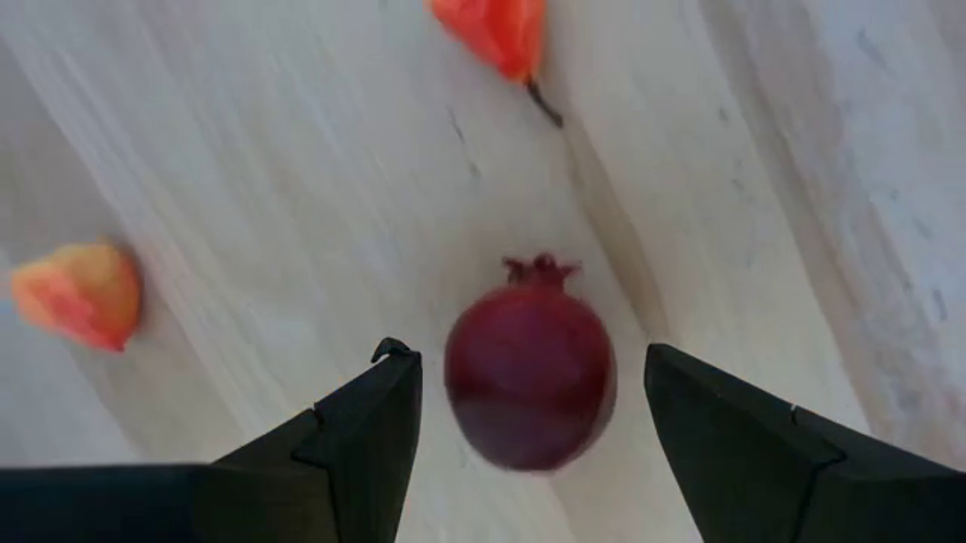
<question>Which way would a fan aimed from the orange toy fruit at column 76, row 287 at the dark red round fruit at column 532, row 389 push the air, left or right as seen by the camera?</question>
<answer>right</answer>
<question>If the picture were reflected across its vertical centre line, is the dark red round fruit at column 532, row 389 then to the right or left of the orange toy fruit at column 76, row 287?</question>
<answer>left</answer>
<question>If a level laser beam moves downward across the image from its top, which of the orange toy fruit at column 76, row 287 or the dark red round fruit at column 532, row 389 does it cross first?</question>
<answer>the orange toy fruit</answer>
